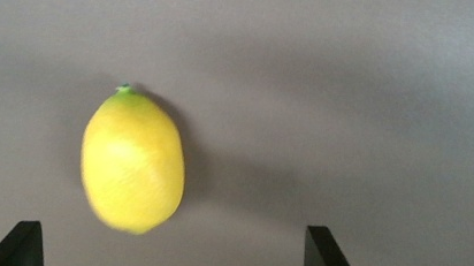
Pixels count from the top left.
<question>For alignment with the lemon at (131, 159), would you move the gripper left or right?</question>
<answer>Left</answer>
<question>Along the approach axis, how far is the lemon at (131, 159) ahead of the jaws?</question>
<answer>Approximately 80 mm</answer>
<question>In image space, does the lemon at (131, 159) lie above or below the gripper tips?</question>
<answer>Above</answer>
